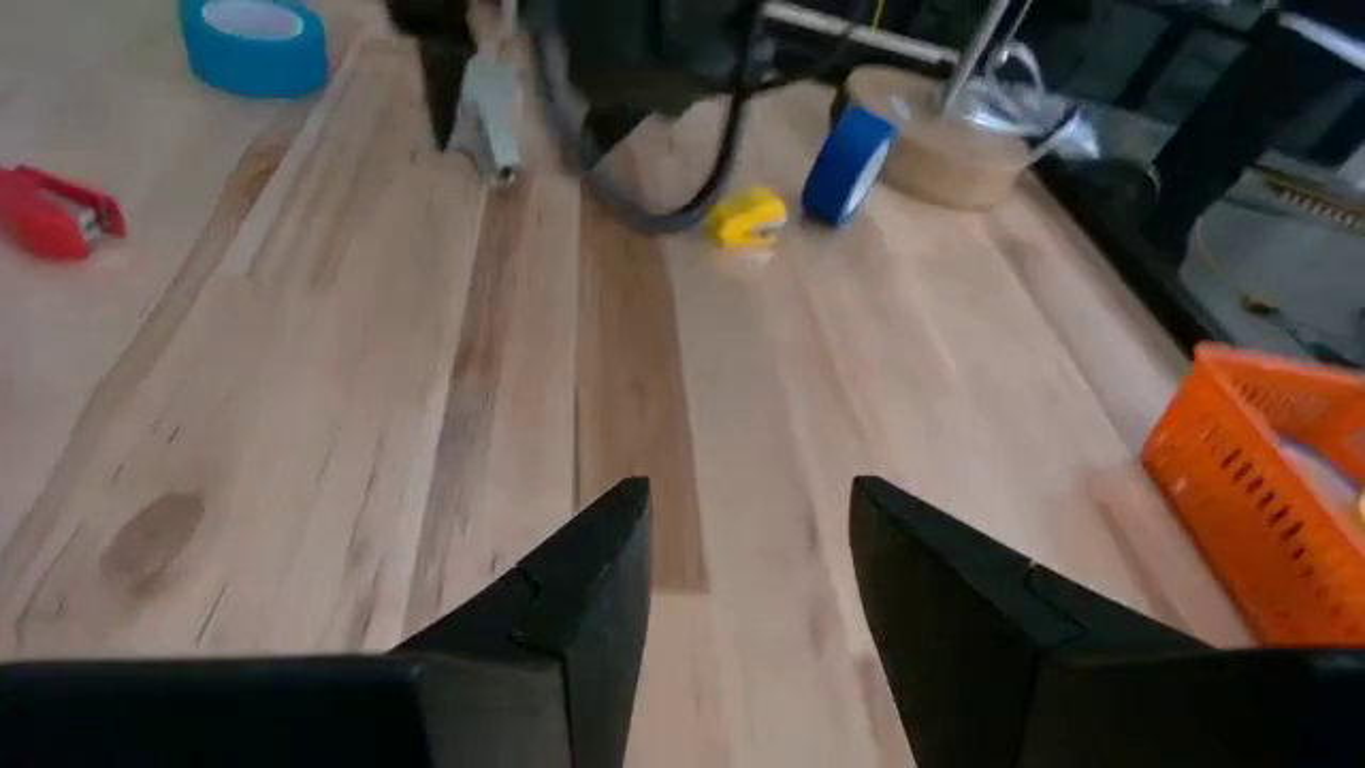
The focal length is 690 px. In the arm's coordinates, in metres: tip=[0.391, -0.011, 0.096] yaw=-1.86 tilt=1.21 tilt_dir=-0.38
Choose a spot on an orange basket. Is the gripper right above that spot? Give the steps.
Orange basket: pixel (1282, 545)
Going straight down, the gripper lands at: (638, 753)
Gap right in the image: about 0.234 m
Gap up in the image: about 0.084 m
Image right, in the arm's axes = (cos(yaw), sin(yaw)) = (cos(-1.86), sin(-1.86)) = (-0.285, -0.958)
Image up, in the arm's axes = (-sin(yaw), cos(yaw)) = (0.958, -0.285)
Move = gap right * image right + gap up * image up = 0.234 * (-0.285, -0.958) + 0.084 * (0.958, -0.285) = (0.014, -0.248) m
Goal = tip + move = (0.391, -0.011) + (0.014, -0.248) = (0.405, -0.259) m
Distance to move = sqrt(0.014^2 + (-0.248)^2) = 0.248 m
Lined up (within 0.02 m)? 0.248 >= 0.02, so no
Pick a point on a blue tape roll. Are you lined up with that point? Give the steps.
Blue tape roll: pixel (849, 158)
Going straight down, the gripper lands at: (638, 753)
Gap right in the image: about 0.081 m
Gap up in the image: about 0.279 m
Image right, in the arm's axes = (cos(yaw), sin(yaw)) = (cos(-1.86), sin(-1.86)) = (-0.285, -0.958)
Image up, in the arm's axes = (-sin(yaw), cos(yaw)) = (0.958, -0.285)
Move = gap right * image right + gap up * image up = 0.081 * (-0.285, -0.958) + 0.279 * (0.958, -0.285) = (0.244, -0.157) m
Goal = tip + move = (0.391, -0.011) + (0.244, -0.157) = (0.635, -0.168) m
Distance to move = sqrt(0.244^2 + (-0.157)^2) = 0.290 m
Lined up (within 0.02 m)? 0.290 >= 0.02, so no
